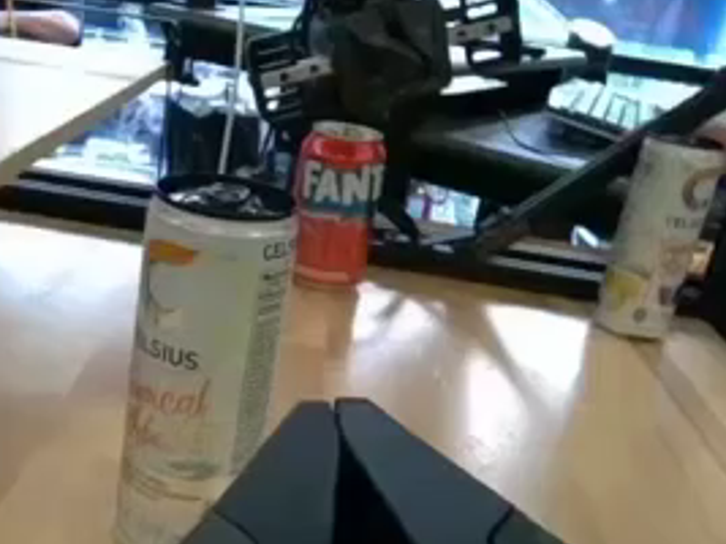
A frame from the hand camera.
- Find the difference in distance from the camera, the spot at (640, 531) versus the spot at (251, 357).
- 134 mm
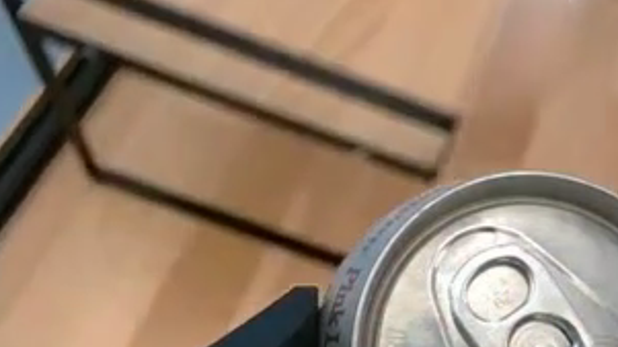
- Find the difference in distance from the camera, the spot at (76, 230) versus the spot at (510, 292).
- 335 mm
